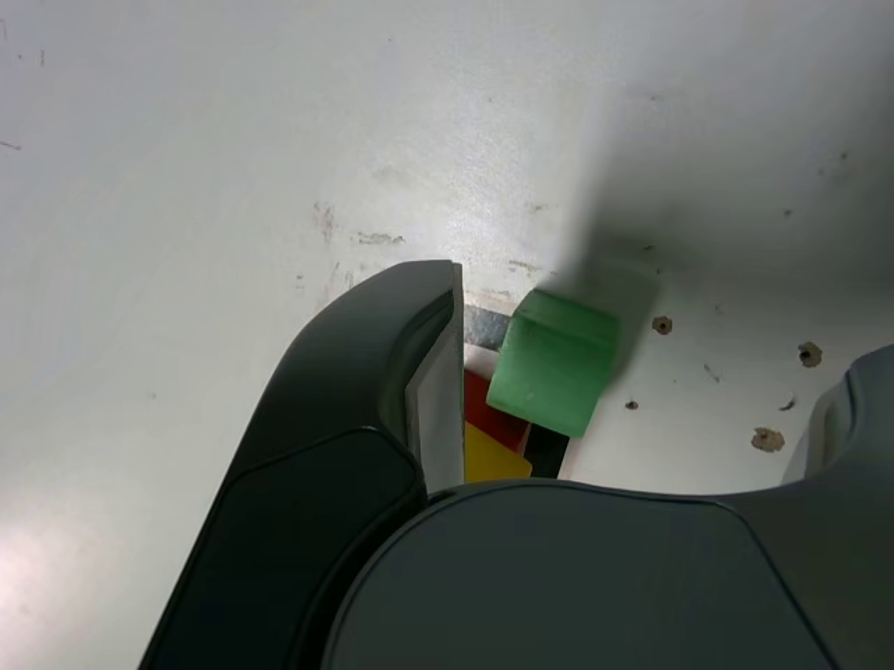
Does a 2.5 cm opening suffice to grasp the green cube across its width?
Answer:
No
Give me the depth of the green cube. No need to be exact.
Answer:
About 20 cm
